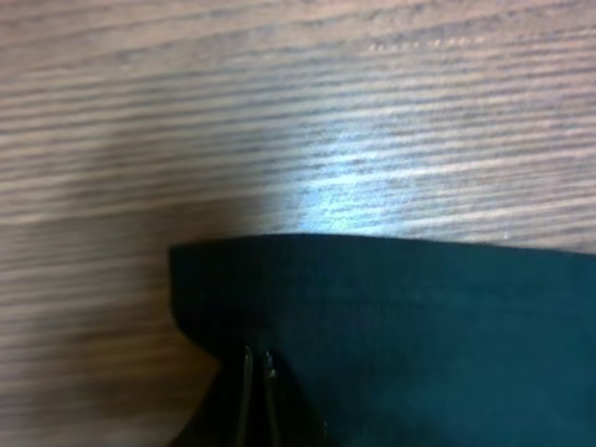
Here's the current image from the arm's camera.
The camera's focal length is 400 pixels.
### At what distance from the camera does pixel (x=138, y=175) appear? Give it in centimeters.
About 10 centimetres.

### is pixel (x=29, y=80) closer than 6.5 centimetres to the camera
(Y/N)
N

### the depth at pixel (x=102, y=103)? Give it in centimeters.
Looks like 10 centimetres.

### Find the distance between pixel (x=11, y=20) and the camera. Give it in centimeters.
I'd say 10 centimetres.

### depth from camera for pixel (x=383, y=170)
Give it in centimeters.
It's roughly 11 centimetres from the lens.

